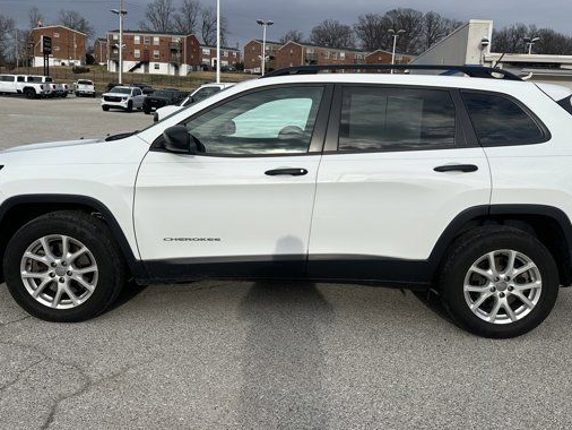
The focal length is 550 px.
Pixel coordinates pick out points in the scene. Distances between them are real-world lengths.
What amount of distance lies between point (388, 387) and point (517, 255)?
50.8 inches

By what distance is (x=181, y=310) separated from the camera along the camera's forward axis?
4191 mm

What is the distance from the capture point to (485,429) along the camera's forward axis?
2.81 meters

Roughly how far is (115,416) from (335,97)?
2358 millimetres

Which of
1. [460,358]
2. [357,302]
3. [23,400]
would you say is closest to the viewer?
[23,400]

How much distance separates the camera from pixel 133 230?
12.1 feet

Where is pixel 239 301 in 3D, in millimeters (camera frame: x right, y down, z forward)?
(-367, 675, 4350)

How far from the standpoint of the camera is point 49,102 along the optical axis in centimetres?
4280

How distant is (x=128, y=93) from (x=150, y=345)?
35704 mm

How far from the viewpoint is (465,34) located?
921 inches

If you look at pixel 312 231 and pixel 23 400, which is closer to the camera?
pixel 23 400

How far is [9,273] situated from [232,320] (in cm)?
155

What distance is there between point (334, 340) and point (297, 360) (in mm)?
384

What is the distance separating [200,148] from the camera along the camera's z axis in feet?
12.1

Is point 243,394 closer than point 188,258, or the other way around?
point 243,394

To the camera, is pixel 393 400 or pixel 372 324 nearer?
pixel 393 400

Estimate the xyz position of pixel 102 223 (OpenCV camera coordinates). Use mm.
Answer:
(-1252, 57, 3791)

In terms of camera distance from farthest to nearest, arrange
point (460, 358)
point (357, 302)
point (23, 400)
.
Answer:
point (357, 302) → point (460, 358) → point (23, 400)

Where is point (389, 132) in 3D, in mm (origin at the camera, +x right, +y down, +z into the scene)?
(697, -553, 3715)

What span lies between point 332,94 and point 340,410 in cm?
202

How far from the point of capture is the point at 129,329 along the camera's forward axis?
3.84m

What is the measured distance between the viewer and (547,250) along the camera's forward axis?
12.1 feet

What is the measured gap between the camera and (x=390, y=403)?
3032 millimetres
